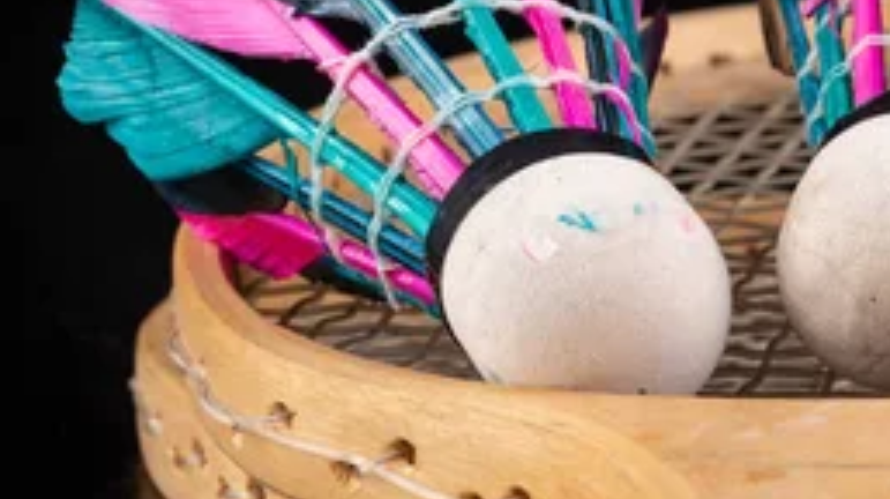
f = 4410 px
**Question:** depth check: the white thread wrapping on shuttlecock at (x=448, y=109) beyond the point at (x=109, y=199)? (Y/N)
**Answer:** N

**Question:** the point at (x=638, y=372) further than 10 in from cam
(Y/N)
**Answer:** Y

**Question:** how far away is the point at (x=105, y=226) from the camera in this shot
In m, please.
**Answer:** Around 0.556 m.

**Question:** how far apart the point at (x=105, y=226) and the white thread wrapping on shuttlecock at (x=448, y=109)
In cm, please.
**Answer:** My estimate is 15.8 cm.

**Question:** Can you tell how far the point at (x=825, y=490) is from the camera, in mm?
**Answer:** Looks like 367 mm.

